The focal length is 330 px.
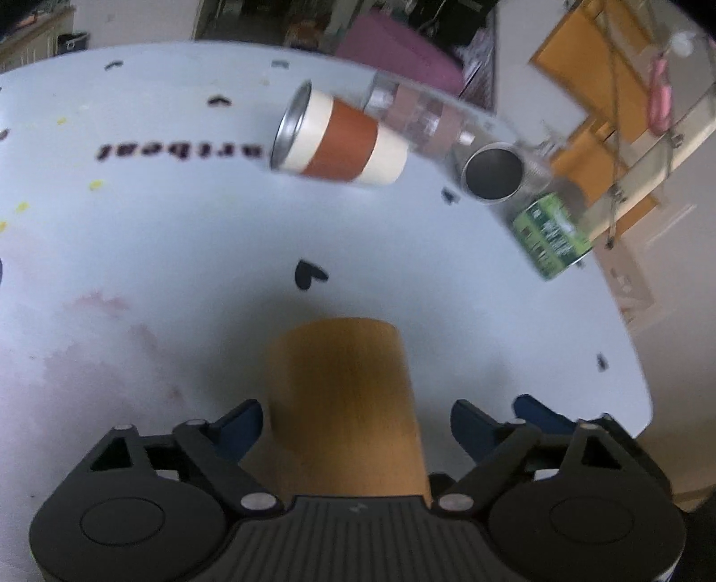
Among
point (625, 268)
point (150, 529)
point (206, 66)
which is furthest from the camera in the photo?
point (625, 268)

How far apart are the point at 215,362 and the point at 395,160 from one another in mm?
209

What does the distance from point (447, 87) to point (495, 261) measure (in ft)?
2.162

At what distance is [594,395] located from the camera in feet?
0.993

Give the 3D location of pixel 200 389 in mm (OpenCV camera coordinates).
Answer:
(-85, 34, 165)

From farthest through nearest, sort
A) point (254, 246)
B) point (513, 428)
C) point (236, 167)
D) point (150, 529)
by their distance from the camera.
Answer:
point (236, 167) > point (254, 246) > point (513, 428) > point (150, 529)

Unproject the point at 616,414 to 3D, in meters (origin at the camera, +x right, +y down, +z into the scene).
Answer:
(0.323, 0.109, 0.312)

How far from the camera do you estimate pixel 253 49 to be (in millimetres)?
374

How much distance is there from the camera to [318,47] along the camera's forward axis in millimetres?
1821

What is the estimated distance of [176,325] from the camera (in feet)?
0.571

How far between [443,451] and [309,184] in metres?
0.235

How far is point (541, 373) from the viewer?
0.911 feet

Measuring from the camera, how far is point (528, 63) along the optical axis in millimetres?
510

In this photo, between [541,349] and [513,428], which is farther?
[541,349]

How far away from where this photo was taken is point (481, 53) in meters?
0.637

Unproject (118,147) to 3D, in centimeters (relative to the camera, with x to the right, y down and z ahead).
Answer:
(-21.2, -16.0, 20.8)

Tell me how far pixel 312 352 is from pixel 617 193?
60.2 centimetres

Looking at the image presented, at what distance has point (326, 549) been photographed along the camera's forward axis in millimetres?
47

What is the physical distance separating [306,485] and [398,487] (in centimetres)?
3.5

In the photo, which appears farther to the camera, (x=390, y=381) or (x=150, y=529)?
(x=390, y=381)

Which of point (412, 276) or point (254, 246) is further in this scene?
point (412, 276)

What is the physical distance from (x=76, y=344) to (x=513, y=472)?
0.703 ft

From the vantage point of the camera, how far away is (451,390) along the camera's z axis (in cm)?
22.8
